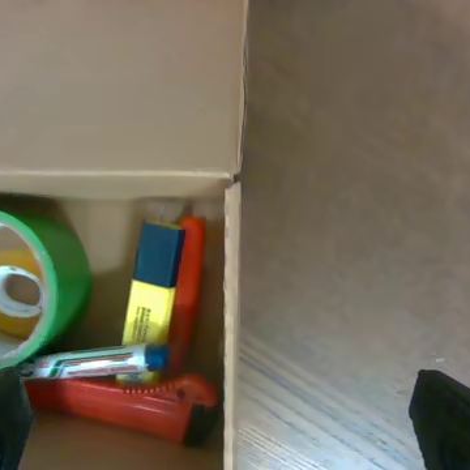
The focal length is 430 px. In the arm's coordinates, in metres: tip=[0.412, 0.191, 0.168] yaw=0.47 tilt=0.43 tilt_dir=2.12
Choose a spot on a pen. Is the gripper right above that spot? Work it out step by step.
Pen: pixel (90, 362)
Going straight down, the gripper lands at: (234, 289)
Offset right in the image ≈ -0.077 m
Offset up in the image ≈ -0.034 m
Image right, in the arm's axes = (cos(yaw), sin(yaw)) = (cos(0.47), sin(0.47)) = (0.892, 0.453)
Image up, in the arm's axes = (-sin(yaw), cos(yaw)) = (-0.453, 0.892)
Move = offset right · image right + offset up · image up = -0.077 · (0.892, 0.453) + (-0.034) · (-0.453, 0.892) = (-0.053, -0.065) m
New position = tip + move = (0.412, 0.191) + (-0.053, -0.065) = (0.359, 0.126) m
Distance to move = √((-0.053)² + (-0.065)²) = 0.084 m
Lined up (within 0.02 m)? 0.084 ≥ 0.02, so no
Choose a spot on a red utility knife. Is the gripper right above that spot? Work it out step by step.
Red utility knife: pixel (123, 396)
Going straight down, the gripper lands at: (234, 289)
Offset right in the image ≈ -0.059 m
Offset up in the image ≈ -0.053 m
Image right, in the arm's axes = (cos(yaw), sin(yaw)) = (cos(0.47), sin(0.47)) = (0.892, 0.453)
Image up, in the arm's axes = (-sin(yaw), cos(yaw)) = (-0.453, 0.892)
Move = offset right · image right + offset up · image up = -0.059 · (0.892, 0.453) + (-0.053) · (-0.453, 0.892) = (-0.029, -0.074) m
New position = tip + move = (0.412, 0.191) + (-0.029, -0.074) = (0.383, 0.117) m
Distance to move = √((-0.029)² + (-0.074)²) = 0.079 m
Lined up (within 0.02 m)? 0.079 ≥ 0.02, so no
